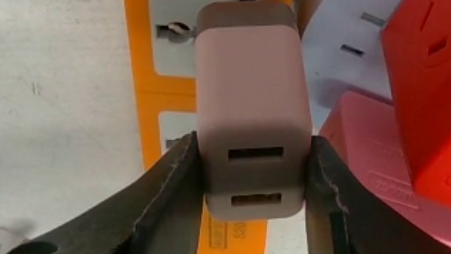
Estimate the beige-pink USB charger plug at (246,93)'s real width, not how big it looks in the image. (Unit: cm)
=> About 2.5 centimeters
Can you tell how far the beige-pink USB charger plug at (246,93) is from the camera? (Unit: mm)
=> About 127 millimeters
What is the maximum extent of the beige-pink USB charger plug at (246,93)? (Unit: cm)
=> About 5.9 centimeters
